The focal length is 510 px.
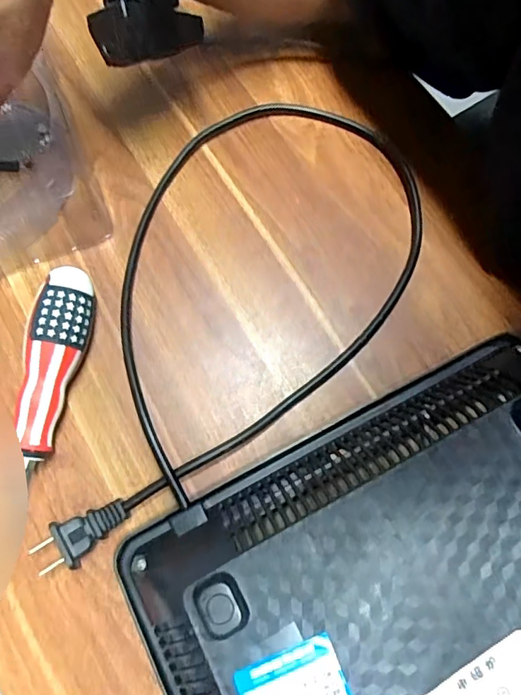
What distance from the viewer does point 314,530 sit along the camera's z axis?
248 millimetres

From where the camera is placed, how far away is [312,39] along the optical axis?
1.244ft

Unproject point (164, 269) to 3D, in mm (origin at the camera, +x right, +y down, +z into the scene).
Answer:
(-65, -53, 342)

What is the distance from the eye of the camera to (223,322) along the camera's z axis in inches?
13.04

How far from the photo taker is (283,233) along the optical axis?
0.35 meters

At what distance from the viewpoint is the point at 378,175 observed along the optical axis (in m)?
0.36

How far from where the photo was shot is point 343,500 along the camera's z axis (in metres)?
0.25

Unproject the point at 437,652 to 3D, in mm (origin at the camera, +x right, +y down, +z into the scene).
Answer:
(79, 136, 233)

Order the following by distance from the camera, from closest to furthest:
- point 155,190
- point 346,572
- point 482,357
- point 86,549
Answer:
point 346,572, point 86,549, point 482,357, point 155,190

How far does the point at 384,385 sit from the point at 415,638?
0.451ft

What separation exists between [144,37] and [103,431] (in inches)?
9.25

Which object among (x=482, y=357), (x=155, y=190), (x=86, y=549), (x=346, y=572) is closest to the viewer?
(x=346, y=572)

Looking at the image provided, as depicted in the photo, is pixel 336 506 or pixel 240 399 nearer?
pixel 336 506

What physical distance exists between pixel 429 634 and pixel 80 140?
0.38 m

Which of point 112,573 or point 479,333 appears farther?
point 479,333

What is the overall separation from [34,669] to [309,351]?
234mm

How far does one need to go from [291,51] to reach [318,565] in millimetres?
370

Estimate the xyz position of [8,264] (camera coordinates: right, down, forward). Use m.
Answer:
(-0.170, -0.056, 0.337)

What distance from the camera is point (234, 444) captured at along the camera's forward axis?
0.30 metres

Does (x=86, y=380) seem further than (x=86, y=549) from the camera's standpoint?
Yes

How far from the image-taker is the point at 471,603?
0.24 metres

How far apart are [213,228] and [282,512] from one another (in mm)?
194

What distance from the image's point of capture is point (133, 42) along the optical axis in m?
0.29
